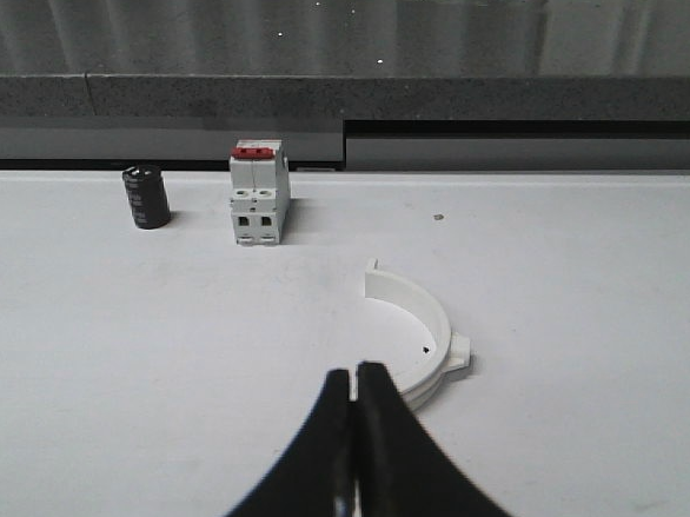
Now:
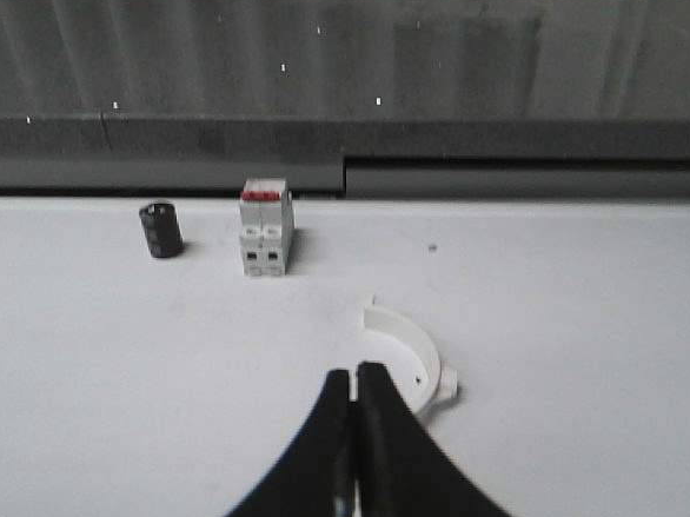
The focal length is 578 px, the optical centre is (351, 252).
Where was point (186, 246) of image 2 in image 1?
[174, 216]
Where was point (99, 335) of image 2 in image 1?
[76, 302]
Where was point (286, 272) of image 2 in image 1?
[281, 241]
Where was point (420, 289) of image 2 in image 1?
[426, 256]
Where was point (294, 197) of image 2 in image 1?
[291, 168]
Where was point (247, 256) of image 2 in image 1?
[239, 221]
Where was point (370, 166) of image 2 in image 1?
[371, 133]
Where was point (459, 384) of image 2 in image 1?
[472, 352]
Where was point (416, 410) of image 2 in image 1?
[424, 376]
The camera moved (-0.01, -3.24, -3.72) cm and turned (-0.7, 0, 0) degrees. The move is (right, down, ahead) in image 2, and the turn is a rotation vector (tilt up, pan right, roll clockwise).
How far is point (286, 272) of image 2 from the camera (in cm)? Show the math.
Same point in image 1: (281, 241)
Lens distortion: small
With the camera's turn undone = (281, 241) rotated by (0.7, 0, 0) degrees = (281, 234)
Shift in y = 234 - 272 = -38 px
Pixels from centre = 234 - 252 = -18 px
Depth = (focal length · move down - pixels from centre · move ahead) / shift = (578 · (-3.24) - (-18) · (-3.72)) / (-38) = (-1872.72 - 66.96) / (-38) = -1939.68 / (-38) = 51.0 cm
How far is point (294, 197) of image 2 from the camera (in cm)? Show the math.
Same point in image 1: (291, 168)
Lens distortion: small
With the camera's turn undone = (291, 168) rotated by (0.7, 0, 0) degrees = (291, 161)
Shift in y = 161 - 197 = -36 px
Pixels from centre = 161 - 252 = -91 px
Depth = (focal length · move down - pixels from centre · move ahead) / shift = (578 · (-3.24) - (-91) · (-3.72)) / (-36) = (-1872.72 - 338.52) / (-36) = -2211.24 / (-36) = 61.4 cm
